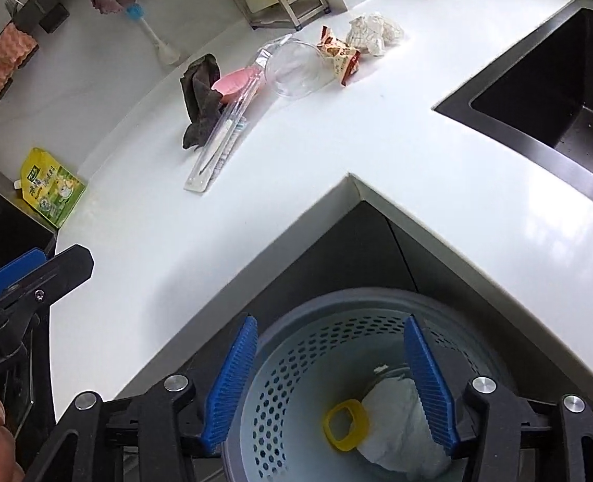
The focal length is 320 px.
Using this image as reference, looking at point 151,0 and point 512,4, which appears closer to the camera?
point 512,4

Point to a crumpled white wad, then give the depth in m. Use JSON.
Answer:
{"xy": [396, 434], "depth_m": 0.381}

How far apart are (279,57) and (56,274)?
32.5cm

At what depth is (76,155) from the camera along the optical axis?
609 mm

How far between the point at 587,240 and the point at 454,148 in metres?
0.121

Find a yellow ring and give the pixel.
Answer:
(345,424)

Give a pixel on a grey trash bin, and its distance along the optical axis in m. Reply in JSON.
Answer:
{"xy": [329, 300], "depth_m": 0.279}

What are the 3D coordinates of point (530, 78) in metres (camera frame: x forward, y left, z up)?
(0.250, -0.252, 0.184)

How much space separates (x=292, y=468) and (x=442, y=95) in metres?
0.423

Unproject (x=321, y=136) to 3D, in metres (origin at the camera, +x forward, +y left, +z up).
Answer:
(0.293, -0.022, 0.100)

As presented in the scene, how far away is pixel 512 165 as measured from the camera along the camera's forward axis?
0.185m

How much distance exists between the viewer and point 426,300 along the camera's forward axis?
0.239 meters

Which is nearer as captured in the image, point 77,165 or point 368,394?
point 368,394

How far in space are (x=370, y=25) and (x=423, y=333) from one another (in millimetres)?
350

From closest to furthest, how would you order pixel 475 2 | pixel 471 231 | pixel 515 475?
pixel 515 475 < pixel 471 231 < pixel 475 2

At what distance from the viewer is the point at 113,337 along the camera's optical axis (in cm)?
30.1

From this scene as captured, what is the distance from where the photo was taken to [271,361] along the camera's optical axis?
30.4 centimetres

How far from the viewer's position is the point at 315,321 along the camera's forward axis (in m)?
0.296

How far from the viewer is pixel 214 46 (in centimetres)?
62.9

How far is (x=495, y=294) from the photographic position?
0.537 feet
